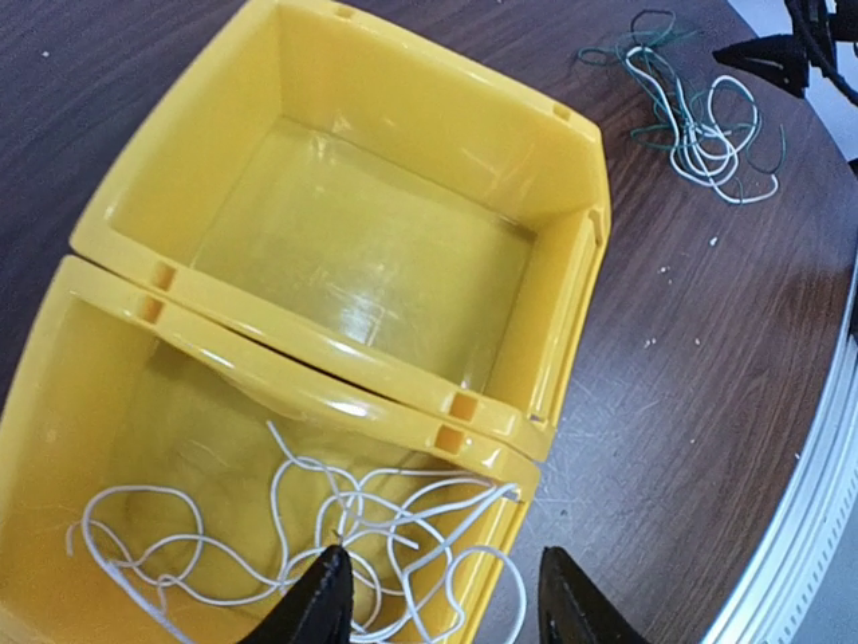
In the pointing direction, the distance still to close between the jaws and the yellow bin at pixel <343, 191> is 14.7 centimetres.
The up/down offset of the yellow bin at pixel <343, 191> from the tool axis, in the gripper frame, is 6.6 centimetres up.
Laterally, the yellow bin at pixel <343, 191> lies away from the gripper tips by 4.8 centimetres left.
